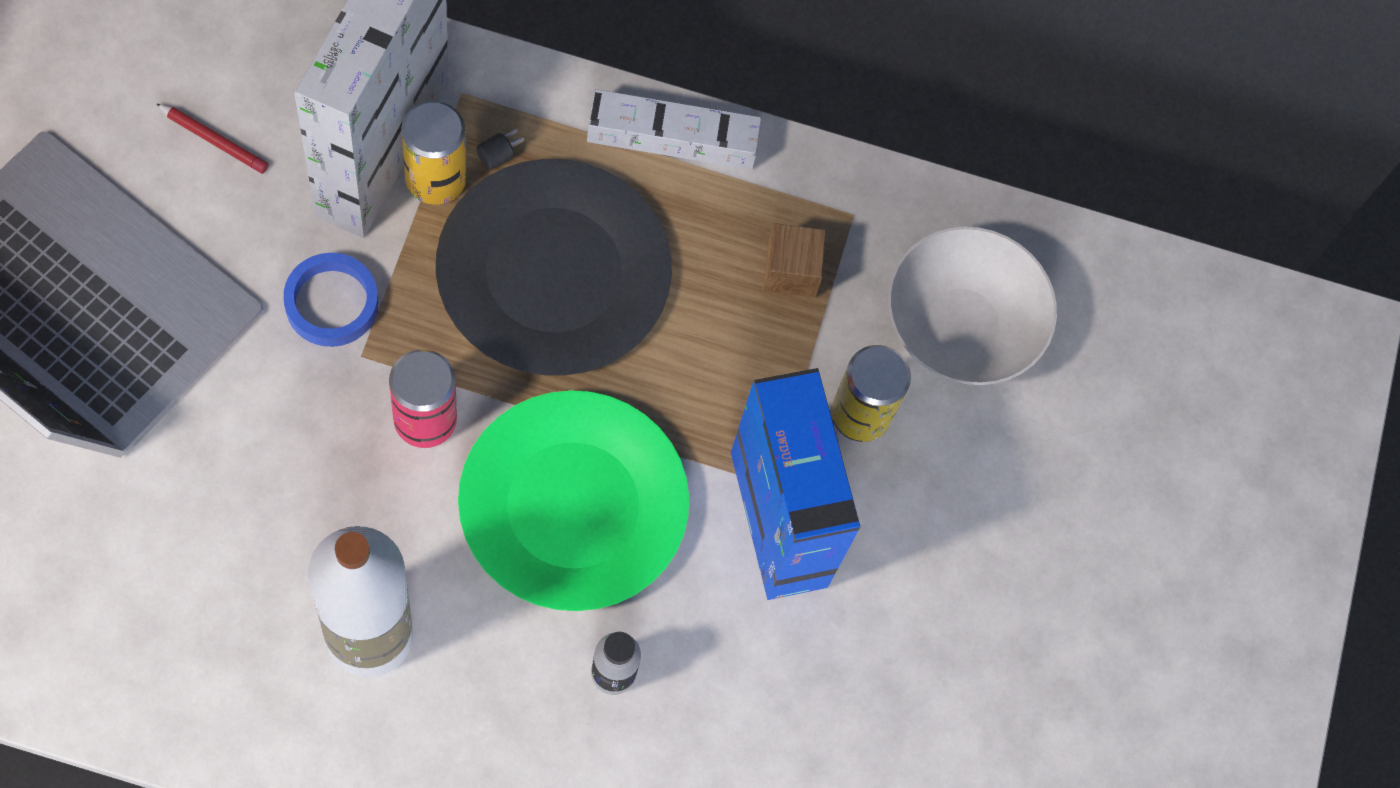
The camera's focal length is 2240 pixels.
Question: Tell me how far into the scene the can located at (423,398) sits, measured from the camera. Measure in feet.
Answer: approx. 7.3 ft

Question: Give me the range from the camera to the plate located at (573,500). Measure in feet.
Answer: approx. 7.6 ft

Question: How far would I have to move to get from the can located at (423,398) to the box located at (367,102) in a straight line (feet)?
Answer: approx. 1.0 ft

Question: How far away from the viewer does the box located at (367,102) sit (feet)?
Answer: approx. 7.2 ft

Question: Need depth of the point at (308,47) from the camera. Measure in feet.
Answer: approx. 8.2 ft

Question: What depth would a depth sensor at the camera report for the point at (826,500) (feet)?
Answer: approx. 7.0 ft

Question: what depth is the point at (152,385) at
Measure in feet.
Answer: approx. 7.6 ft

